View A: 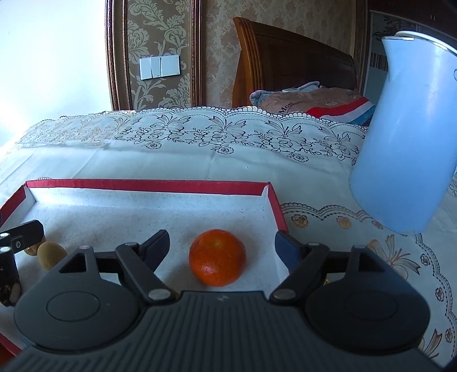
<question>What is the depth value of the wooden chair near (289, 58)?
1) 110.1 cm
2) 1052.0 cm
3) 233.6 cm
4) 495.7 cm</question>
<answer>1</answer>
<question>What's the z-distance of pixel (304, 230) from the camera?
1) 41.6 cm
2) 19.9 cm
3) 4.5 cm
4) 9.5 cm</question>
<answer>2</answer>
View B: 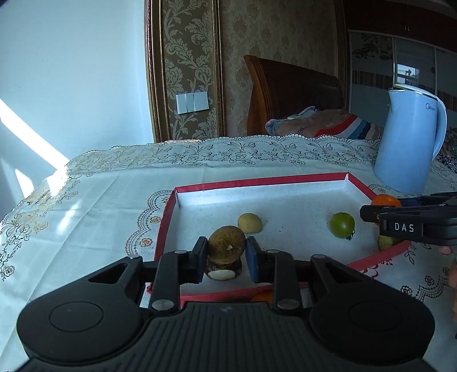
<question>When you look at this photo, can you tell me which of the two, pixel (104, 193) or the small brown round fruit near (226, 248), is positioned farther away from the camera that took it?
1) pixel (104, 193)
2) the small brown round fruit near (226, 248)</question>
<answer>1</answer>
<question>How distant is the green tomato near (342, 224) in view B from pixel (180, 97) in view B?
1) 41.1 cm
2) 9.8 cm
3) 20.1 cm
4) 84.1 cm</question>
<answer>4</answer>
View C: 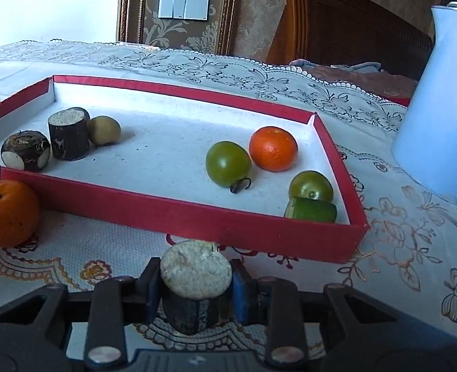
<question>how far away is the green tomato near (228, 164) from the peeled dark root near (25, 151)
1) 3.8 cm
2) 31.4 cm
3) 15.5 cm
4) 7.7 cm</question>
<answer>3</answer>
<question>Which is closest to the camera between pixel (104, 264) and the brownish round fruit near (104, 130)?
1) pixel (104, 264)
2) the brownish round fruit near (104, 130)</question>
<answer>1</answer>
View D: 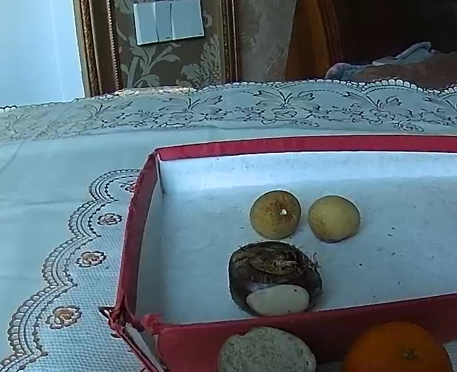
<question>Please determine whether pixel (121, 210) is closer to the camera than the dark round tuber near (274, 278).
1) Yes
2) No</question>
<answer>2</answer>
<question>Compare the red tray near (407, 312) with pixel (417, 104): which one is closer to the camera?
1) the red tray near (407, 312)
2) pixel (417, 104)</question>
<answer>1</answer>
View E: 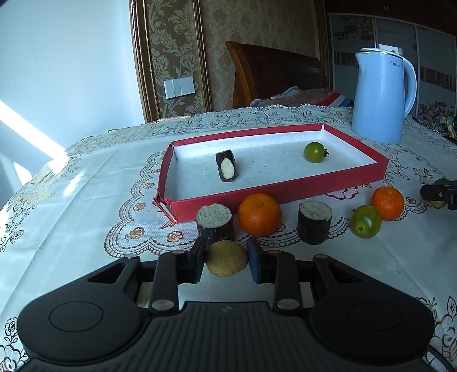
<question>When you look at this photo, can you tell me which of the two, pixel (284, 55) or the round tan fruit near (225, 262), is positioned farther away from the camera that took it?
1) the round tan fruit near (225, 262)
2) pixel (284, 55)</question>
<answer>2</answer>
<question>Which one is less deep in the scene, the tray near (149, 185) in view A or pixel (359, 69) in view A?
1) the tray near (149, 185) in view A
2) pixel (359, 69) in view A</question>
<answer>1</answer>
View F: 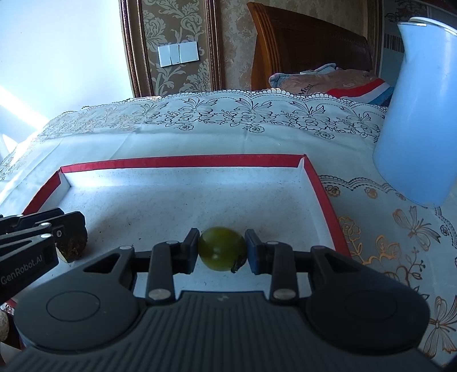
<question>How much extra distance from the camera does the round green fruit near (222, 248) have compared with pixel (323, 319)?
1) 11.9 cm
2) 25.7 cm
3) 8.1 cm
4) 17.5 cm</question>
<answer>3</answer>
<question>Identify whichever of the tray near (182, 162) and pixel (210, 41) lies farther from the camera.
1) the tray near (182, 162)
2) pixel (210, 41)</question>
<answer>2</answer>
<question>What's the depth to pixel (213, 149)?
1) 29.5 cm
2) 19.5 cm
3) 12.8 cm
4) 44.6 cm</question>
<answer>1</answer>
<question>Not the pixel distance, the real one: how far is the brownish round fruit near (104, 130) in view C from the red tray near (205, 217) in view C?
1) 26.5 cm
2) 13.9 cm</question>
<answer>2</answer>
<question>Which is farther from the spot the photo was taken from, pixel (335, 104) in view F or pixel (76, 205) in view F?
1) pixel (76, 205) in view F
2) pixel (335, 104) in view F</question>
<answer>2</answer>
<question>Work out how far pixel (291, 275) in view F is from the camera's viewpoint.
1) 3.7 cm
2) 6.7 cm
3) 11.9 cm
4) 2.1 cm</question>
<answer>2</answer>
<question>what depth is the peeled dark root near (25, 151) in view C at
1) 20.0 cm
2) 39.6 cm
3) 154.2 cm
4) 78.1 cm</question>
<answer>1</answer>
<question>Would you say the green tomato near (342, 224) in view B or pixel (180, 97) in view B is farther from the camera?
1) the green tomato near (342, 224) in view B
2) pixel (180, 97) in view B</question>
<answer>2</answer>
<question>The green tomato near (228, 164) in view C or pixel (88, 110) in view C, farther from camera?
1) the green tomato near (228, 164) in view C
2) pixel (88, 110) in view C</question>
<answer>2</answer>
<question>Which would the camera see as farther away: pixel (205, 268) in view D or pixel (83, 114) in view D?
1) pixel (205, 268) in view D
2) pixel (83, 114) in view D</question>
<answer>2</answer>
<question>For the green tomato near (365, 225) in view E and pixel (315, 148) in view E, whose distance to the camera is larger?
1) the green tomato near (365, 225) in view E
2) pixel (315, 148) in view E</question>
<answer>2</answer>
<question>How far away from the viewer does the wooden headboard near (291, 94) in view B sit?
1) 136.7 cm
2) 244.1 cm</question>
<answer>1</answer>
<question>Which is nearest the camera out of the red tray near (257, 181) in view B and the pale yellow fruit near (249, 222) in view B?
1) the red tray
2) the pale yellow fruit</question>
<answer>2</answer>
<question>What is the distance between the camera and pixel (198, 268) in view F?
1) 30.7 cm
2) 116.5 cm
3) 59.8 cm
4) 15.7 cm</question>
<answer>4</answer>
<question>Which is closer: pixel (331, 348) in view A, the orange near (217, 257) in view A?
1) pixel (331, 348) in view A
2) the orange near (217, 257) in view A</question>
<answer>1</answer>
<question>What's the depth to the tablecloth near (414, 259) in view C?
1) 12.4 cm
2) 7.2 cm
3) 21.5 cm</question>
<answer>3</answer>
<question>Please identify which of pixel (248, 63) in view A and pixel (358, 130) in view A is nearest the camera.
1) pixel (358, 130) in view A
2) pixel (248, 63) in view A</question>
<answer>1</answer>
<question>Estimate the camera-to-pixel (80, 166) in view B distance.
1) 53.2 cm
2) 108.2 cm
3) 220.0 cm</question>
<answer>1</answer>
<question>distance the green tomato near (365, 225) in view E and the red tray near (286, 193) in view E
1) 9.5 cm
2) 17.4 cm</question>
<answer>1</answer>
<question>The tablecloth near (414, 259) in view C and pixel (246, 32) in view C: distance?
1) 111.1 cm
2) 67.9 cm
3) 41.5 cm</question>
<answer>1</answer>
